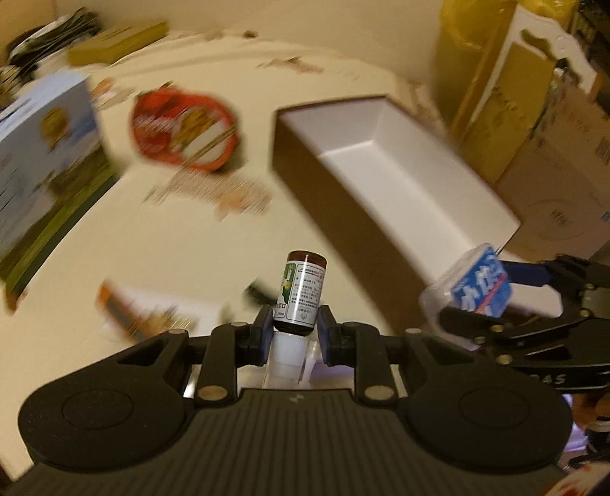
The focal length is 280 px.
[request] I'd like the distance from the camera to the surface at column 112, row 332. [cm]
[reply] I'd estimate 25.7 centimetres.
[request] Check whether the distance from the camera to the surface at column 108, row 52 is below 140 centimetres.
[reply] yes
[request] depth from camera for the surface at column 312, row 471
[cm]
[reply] Looks like 3.8 centimetres.
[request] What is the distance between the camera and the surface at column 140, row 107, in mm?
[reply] About 396 millimetres from the camera.
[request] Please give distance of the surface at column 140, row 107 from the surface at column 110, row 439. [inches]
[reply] Straight line: 19.9 inches.
